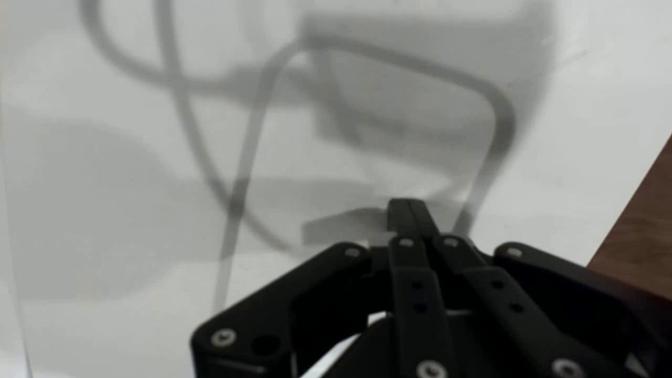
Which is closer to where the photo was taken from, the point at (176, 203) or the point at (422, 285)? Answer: the point at (422, 285)
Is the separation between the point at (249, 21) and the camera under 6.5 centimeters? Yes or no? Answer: no
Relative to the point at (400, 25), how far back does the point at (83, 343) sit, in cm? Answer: approximately 6.2 centimeters
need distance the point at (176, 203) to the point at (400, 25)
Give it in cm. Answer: approximately 12.3 centimeters
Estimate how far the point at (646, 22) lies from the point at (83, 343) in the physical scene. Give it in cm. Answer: approximately 29.5 centimeters
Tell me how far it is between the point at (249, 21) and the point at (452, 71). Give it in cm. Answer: approximately 8.0 centimeters
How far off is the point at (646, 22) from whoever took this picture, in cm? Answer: approximately 14.3 centimeters
